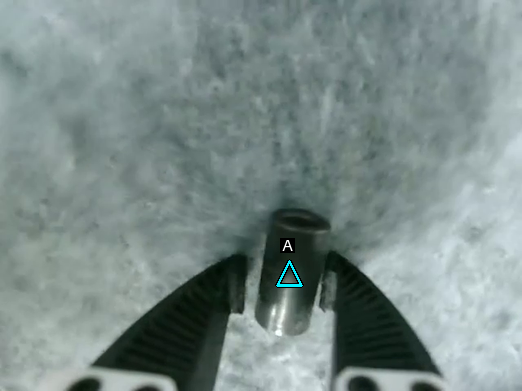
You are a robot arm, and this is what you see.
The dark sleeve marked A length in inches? 1.4 in.
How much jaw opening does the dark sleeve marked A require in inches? 0.7 in.
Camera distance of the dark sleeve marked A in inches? 3.9 in.
